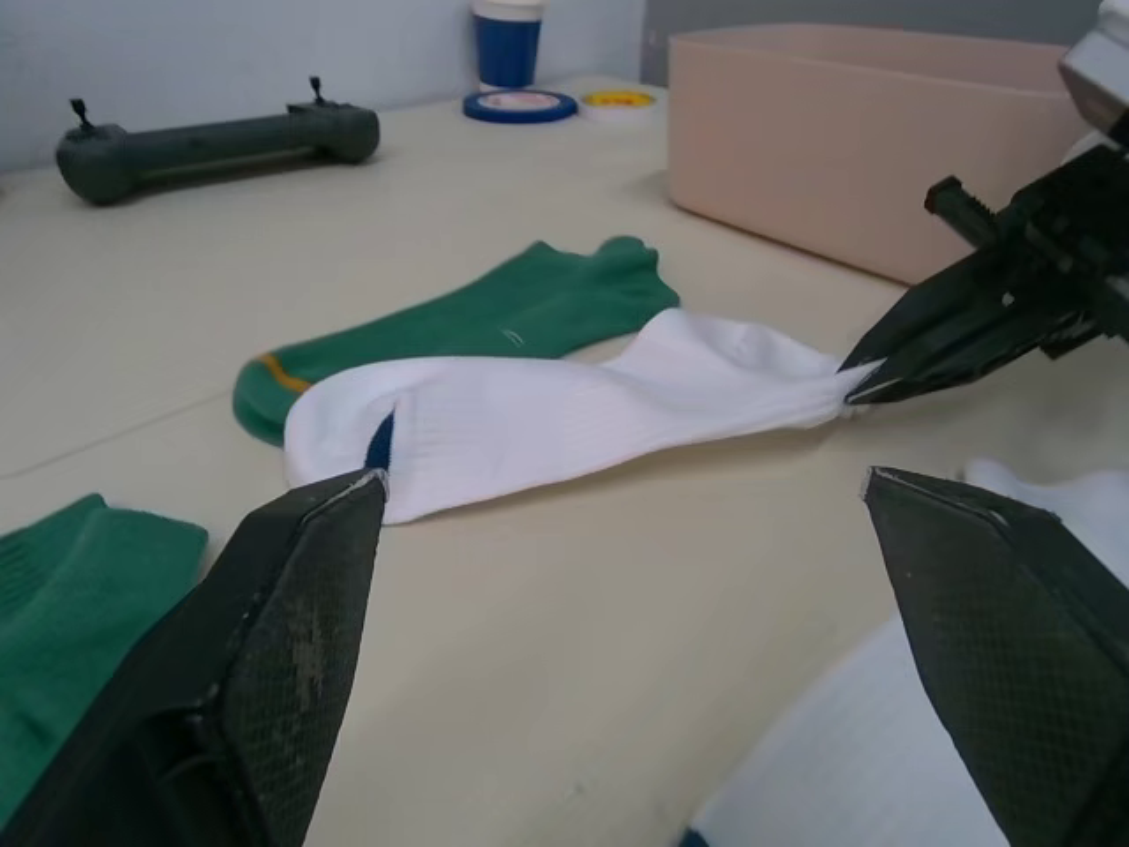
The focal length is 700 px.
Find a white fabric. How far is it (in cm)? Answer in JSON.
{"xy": [487, 427], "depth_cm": 24.6}
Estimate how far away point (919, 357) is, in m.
0.235
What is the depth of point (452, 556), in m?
0.212
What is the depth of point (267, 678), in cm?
6.2
